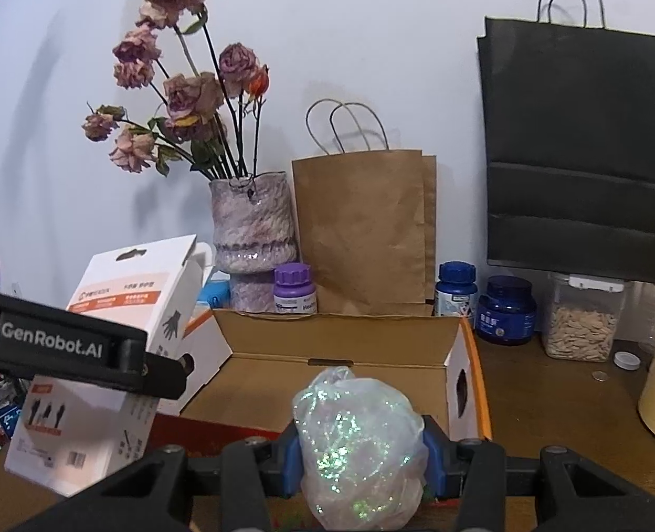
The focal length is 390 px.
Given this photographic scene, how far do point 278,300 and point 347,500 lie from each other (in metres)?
0.475

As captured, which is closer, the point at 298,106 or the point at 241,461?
the point at 241,461

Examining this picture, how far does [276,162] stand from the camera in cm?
66.1

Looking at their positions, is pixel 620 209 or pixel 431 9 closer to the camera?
pixel 620 209

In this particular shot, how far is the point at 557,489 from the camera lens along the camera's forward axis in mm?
60

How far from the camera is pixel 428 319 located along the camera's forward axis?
439 millimetres

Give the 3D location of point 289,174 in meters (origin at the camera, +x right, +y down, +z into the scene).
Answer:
(-0.066, -0.157, 0.652)

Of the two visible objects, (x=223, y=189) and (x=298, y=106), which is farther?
(x=298, y=106)

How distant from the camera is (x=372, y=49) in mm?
548

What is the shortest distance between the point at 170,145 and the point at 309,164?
0.789ft

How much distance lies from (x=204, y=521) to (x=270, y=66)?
0.660 metres

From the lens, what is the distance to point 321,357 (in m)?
0.487

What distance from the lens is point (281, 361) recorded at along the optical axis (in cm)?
49.8

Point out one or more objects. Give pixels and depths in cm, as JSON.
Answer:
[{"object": "open carton", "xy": [284, 386], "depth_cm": 43.9}]

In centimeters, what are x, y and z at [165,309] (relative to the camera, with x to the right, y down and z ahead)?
(-8.3, 2.0, 18.7)

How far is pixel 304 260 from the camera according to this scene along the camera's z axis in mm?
627

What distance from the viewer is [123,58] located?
42.4 centimetres

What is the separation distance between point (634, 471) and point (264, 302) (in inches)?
21.44
